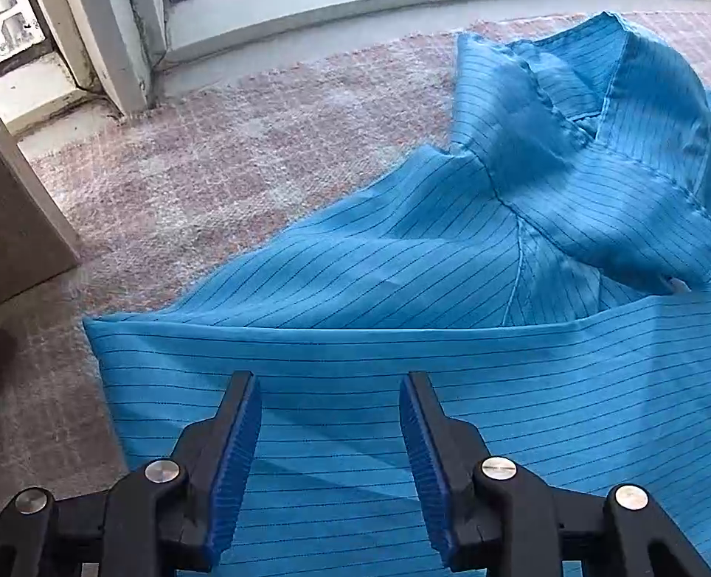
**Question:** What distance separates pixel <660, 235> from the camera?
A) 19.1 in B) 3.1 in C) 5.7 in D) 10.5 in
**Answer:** C) 5.7 in

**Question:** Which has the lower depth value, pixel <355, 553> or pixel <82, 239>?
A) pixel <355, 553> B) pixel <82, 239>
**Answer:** A) pixel <355, 553>

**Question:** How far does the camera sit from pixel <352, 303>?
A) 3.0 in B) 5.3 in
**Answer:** B) 5.3 in

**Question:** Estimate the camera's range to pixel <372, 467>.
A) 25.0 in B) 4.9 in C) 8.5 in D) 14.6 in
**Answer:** B) 4.9 in

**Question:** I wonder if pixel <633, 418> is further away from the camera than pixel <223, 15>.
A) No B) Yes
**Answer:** A) No

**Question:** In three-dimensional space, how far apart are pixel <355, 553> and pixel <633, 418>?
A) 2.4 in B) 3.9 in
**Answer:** B) 3.9 in

